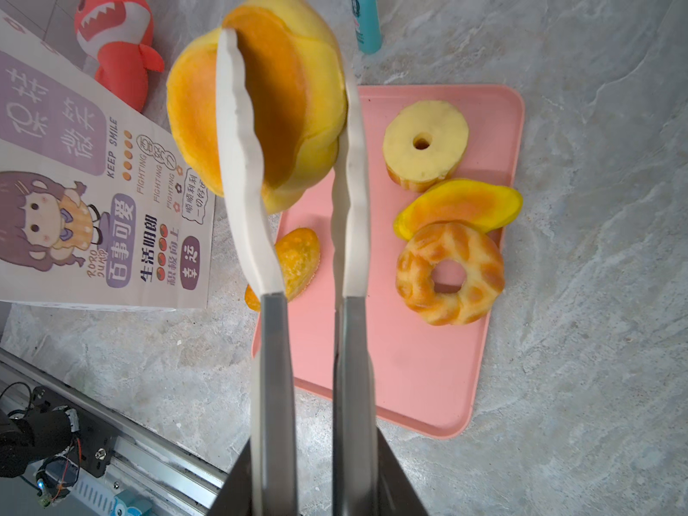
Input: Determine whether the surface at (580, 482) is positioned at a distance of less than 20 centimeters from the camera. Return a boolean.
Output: False
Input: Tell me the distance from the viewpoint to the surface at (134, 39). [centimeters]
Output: 47.7
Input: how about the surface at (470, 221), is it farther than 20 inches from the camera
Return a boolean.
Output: False
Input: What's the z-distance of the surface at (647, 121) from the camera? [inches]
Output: 13.5
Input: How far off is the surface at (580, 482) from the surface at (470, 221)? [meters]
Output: 0.258
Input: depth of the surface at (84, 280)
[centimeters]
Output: 24.3
